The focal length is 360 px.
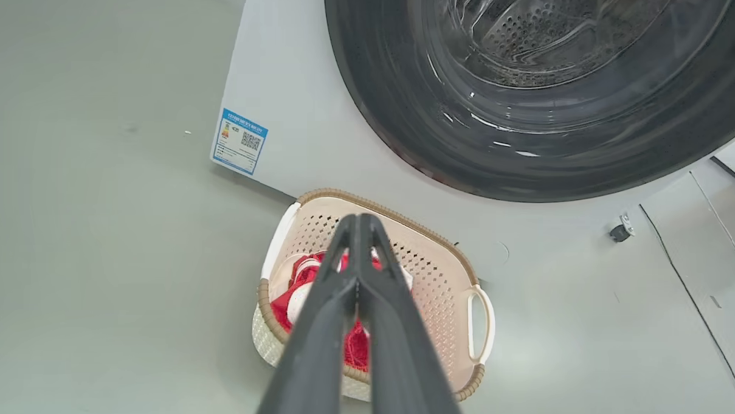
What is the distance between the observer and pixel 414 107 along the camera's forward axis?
0.441 meters

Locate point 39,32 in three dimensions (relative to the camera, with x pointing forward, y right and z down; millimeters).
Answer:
(642, -632, -339)

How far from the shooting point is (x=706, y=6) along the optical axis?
353 millimetres

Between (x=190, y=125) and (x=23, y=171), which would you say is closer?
(x=23, y=171)

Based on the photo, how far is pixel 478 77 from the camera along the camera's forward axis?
45.1 cm

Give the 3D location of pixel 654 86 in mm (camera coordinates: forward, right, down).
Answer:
(415, 335, -140)

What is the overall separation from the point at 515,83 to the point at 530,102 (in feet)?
0.104

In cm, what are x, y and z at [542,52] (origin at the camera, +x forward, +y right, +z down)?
(43.8, 21.4, -18.8)

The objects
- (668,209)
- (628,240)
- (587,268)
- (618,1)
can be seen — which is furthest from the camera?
(668,209)

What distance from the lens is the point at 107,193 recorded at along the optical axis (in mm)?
519

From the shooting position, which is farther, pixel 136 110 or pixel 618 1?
pixel 136 110

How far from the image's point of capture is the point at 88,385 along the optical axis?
36.0cm

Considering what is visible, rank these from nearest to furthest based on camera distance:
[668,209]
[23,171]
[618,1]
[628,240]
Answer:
[618,1]
[23,171]
[628,240]
[668,209]

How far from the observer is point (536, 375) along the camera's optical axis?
71.1cm

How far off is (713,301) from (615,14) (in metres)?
1.558

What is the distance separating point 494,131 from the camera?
1.524ft

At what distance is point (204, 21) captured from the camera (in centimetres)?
90.8

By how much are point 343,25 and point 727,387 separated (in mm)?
1562

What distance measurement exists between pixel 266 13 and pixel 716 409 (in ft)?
4.889

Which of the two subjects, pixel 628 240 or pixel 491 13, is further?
pixel 628 240

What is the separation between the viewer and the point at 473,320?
0.529 metres

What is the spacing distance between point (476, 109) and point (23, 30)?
833 mm

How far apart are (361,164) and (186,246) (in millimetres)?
294
